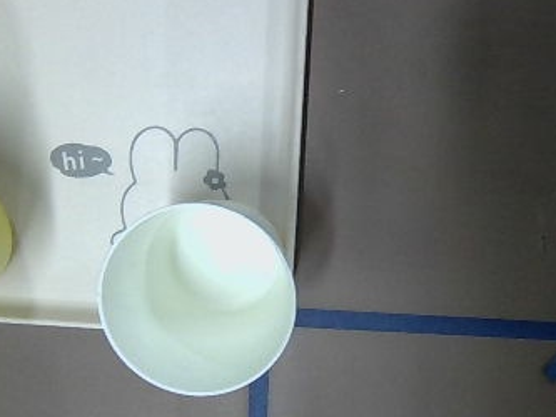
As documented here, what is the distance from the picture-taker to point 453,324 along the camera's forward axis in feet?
1.26

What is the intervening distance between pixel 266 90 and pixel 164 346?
0.13m

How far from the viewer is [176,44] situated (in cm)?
37.1

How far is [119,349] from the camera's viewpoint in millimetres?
307

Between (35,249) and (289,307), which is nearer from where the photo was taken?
(289,307)

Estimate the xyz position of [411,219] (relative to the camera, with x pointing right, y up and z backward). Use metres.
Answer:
(0.066, -0.005, -0.377)

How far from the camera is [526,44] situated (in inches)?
14.19

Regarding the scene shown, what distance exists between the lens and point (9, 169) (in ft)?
1.27

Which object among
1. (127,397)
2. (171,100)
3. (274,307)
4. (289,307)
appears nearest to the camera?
(289,307)

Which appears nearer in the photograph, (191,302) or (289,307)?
(289,307)

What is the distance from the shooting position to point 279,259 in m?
0.31

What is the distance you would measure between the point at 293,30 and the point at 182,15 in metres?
0.05

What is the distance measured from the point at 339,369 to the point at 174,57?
0.567 ft

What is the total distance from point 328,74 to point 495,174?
0.09m

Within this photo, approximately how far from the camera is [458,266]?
379 mm

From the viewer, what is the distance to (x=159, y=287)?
14.41 inches

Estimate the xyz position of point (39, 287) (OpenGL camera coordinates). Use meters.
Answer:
(-0.117, -0.040, -0.394)

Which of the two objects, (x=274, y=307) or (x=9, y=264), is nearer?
(x=274, y=307)

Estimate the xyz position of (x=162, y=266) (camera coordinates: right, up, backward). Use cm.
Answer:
(-5.4, -2.8, -37.5)

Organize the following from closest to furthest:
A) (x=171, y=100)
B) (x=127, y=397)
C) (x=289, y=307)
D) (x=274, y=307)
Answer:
(x=289, y=307), (x=274, y=307), (x=171, y=100), (x=127, y=397)

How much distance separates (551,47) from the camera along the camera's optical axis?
14.16 inches

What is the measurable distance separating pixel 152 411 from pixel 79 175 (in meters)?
0.12

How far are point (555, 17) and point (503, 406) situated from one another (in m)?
0.20
